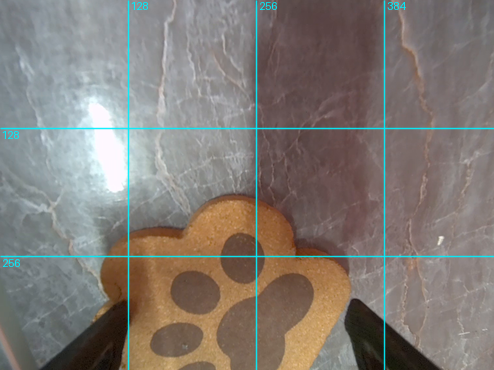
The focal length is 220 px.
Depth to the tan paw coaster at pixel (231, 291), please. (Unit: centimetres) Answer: About 11 cm
